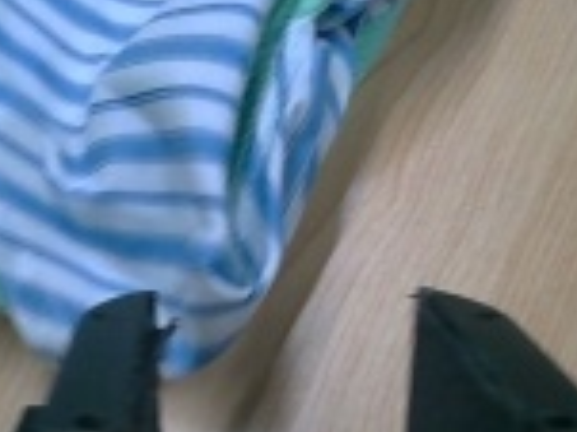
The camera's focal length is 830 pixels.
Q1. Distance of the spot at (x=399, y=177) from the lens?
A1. about 16.1 centimeters

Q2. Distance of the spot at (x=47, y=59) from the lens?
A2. about 14.8 centimeters

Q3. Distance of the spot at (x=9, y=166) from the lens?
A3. about 13.6 centimeters

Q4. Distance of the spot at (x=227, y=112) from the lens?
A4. about 13.2 centimeters

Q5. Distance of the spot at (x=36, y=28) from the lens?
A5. about 15.0 centimeters

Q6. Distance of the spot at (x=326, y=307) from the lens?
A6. about 14.7 centimeters

